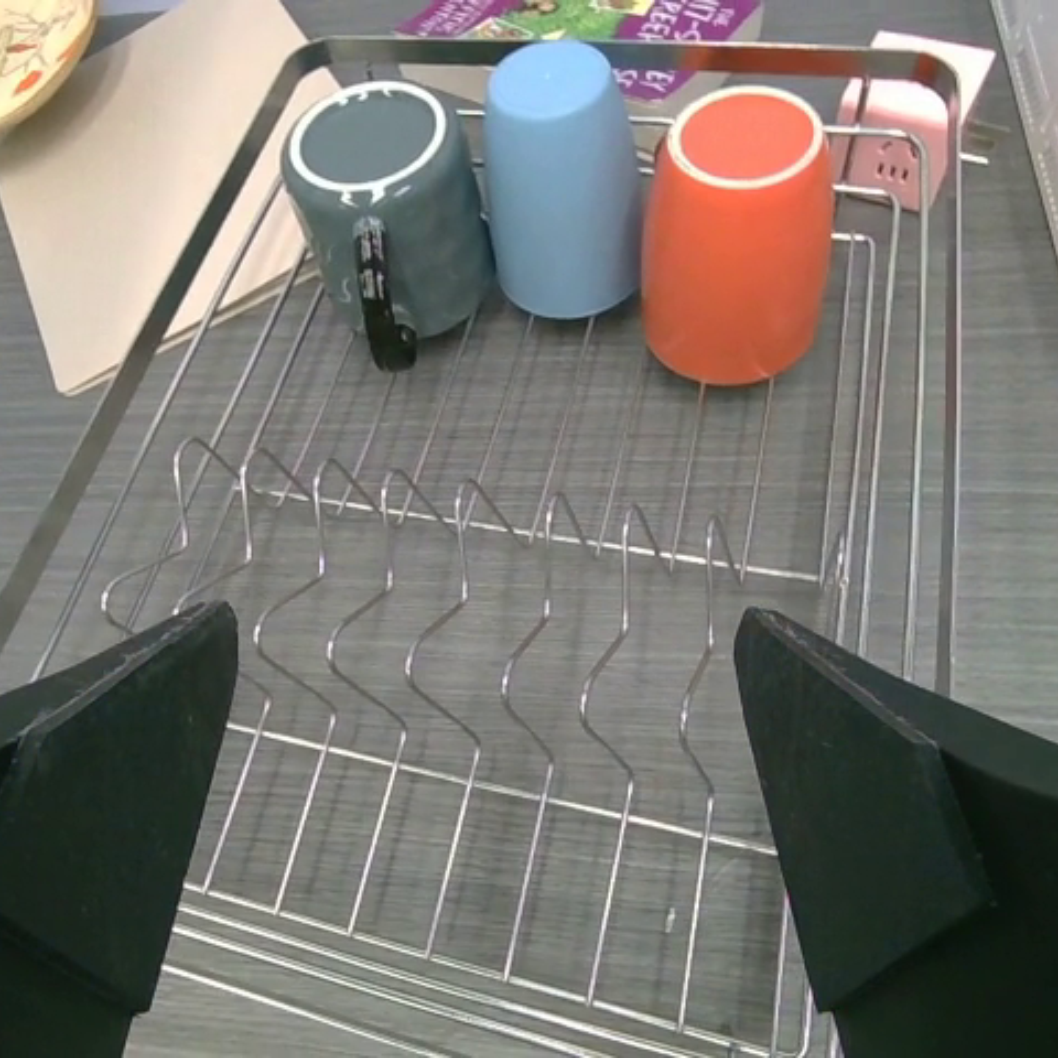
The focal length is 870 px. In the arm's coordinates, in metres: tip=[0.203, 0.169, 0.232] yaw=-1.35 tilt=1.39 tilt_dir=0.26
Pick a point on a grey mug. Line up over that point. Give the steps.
Grey mug: at (380, 190)
Spot straight below the gripper: (594, 843)
Offset right in the image ≈ -0.068 m
Offset up in the image ≈ 0.244 m
Image right, in the arm's axes = (cos(yaw), sin(yaw)) = (cos(-1.35), sin(-1.35)) = (0.219, -0.976)
Image up, in the arm's axes = (-sin(yaw), cos(yaw)) = (0.976, 0.219)
Move = offset right × image right + offset up × image up = -0.068 × (0.219, -0.976) + 0.244 × (0.976, 0.219) = (0.223, 0.120) m
Goal = tip + move = (0.203, 0.169) + (0.223, 0.120) = (0.426, 0.289) m
Length of the move = √(0.223² + 0.120²) = 0.253 m
Lined up already (within 0.02 m)? 0.253 ≥ 0.02, so no
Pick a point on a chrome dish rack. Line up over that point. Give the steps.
Chrome dish rack: at (519, 638)
Spot straight below the gripper: (594, 843)
Offset right in the image ≈ -0.029 m
Offset up in the image ≈ 0.086 m
Image right, in the arm's axes = (cos(yaw), sin(yaw)) = (cos(-1.35), sin(-1.35)) = (0.219, -0.976)
Image up, in the arm's axes = (-sin(yaw), cos(yaw)) = (0.976, 0.219)
Move = offset right × image right + offset up × image up = -0.029 × (0.219, -0.976) + 0.086 × (0.976, 0.219) = (0.078, 0.047) m
Goal = tip + move = (0.203, 0.169) + (0.078, 0.047) = (0.281, 0.216) m
Length of the move = √(0.078² + 0.047²) = 0.091 m
Lined up already (within 0.02 m)? 0.091 ≥ 0.02, so no
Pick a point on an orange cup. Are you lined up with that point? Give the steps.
Orange cup: at (737, 230)
Spot straight below the gripper: (594, 843)
Offset right in the image ≈ 0.074 m
Offset up in the image ≈ 0.201 m
Image right, in the arm's axes = (cos(yaw), sin(yaw)) = (cos(-1.35), sin(-1.35)) = (0.219, -0.976)
Image up, in the arm's axes = (-sin(yaw), cos(yaw)) = (0.976, 0.219)
Move = offset right × image right + offset up × image up = 0.074 × (0.219, -0.976) + 0.201 × (0.976, 0.219) = (0.212, -0.028) m
Goal = tip + move = (0.203, 0.169) + (0.212, -0.028) = (0.415, 0.141) m
Length of the move = √(0.212² + (-0.028)²) = 0.214 m
Lined up (within 0.02 m)? 0.214 ≥ 0.02, so no
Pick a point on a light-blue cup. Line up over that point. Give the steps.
Light-blue cup: at (563, 177)
Spot straight below the gripper: (594, 843)
Offset right in the image ≈ 0.008 m (as if seen from straight overhead; perspective puts the point's pixel left of the landing spot)
Offset up in the image ≈ 0.250 m
Image right, in the arm's axes = (cos(yaw), sin(yaw)) = (cos(-1.35), sin(-1.35)) = (0.219, -0.976)
Image up, in the arm's axes = (-sin(yaw), cos(yaw)) = (0.976, 0.219)
Move = offset right × image right + offset up × image up = 0.008 × (0.219, -0.976) + 0.250 × (0.976, 0.219) = (0.246, 0.047) m
Goal = tip + move = (0.203, 0.169) + (0.246, 0.047) = (0.449, 0.216) m
Length of the move = √(0.246² + 0.047²) = 0.250 m
Lined up already (within 0.02 m)? 0.250 ≥ 0.02, so no
